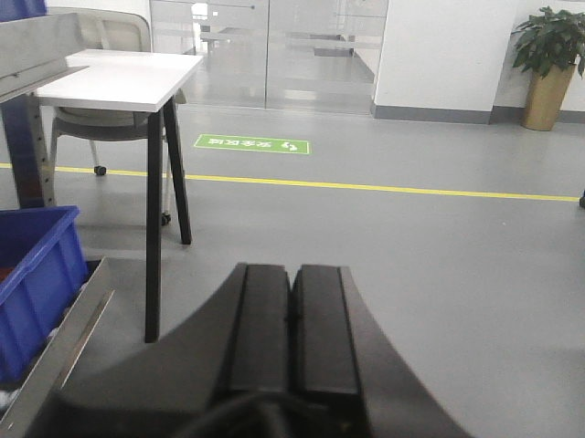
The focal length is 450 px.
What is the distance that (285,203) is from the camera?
2.279m

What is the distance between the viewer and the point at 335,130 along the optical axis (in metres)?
3.509

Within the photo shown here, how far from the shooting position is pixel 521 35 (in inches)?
145.16

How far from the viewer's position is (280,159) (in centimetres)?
286.7

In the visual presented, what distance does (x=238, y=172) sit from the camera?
2.615m

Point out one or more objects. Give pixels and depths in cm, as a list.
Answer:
- blue plastic bin (37,282): 85.7 cm

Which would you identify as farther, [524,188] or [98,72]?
[524,188]

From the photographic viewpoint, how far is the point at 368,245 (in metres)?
1.936

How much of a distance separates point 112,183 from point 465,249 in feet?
5.771

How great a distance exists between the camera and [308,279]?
0.107 metres

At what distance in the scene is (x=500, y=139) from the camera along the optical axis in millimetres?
3522

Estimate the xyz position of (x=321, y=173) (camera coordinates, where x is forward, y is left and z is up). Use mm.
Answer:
(2669, -222, 132)

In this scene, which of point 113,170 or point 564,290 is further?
point 113,170

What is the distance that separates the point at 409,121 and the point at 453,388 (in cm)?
290.8

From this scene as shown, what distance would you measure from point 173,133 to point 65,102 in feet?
1.666

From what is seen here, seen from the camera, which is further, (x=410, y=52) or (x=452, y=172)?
(x=410, y=52)

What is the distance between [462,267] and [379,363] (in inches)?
74.43

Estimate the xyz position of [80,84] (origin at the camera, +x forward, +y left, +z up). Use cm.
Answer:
(112.0, 49.9, 27.5)
